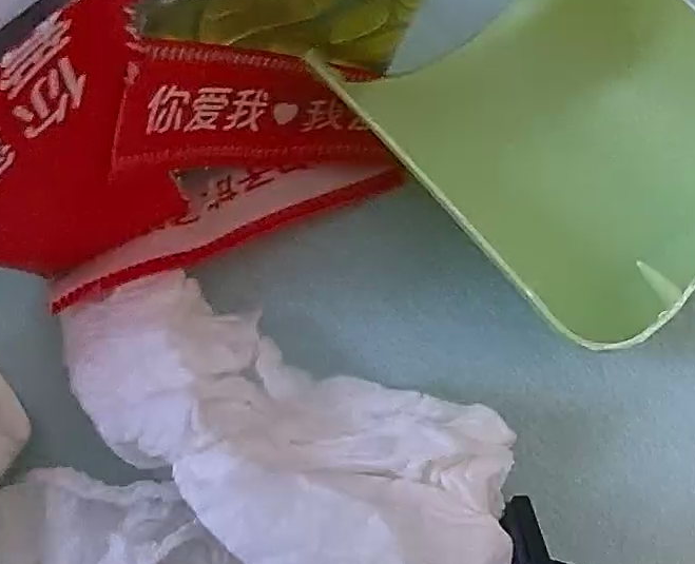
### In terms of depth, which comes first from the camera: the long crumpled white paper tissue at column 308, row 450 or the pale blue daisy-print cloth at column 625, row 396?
The long crumpled white paper tissue.

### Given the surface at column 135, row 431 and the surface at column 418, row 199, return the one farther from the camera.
The surface at column 418, row 199.

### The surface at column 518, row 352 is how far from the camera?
12.6 cm.

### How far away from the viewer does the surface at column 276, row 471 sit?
9.4 cm.

